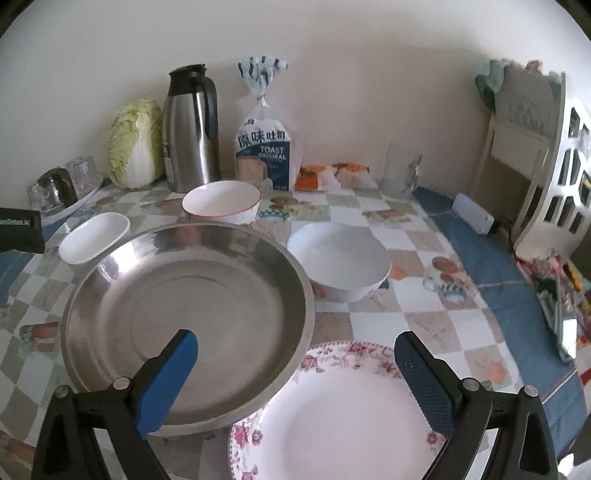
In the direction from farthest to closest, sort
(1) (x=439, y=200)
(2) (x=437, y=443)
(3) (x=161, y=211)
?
(1) (x=439, y=200) → (3) (x=161, y=211) → (2) (x=437, y=443)

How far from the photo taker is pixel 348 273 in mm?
276

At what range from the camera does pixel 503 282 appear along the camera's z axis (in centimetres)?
31.7

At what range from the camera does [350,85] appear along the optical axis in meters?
0.487

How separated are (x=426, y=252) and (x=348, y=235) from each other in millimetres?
167

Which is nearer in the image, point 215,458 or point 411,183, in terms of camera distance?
point 215,458

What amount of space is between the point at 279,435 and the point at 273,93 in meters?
0.608

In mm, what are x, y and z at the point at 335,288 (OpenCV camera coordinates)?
(36, 44, 217)

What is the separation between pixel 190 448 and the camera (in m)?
0.128

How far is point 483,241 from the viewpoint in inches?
16.58

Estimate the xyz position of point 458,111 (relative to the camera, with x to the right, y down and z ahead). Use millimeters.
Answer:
(437, -359, 491)

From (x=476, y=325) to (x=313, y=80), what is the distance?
569mm

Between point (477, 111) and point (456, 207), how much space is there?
0.313 metres

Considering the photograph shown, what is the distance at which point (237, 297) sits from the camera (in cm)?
23.5

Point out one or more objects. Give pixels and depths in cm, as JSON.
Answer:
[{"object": "round white bowl", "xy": [339, 259], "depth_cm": 29.3}, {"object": "steel basin", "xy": [187, 307], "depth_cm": 21.7}]

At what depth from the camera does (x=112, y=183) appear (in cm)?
54.3

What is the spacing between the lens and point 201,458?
0.122 m

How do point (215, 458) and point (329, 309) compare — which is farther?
point (329, 309)
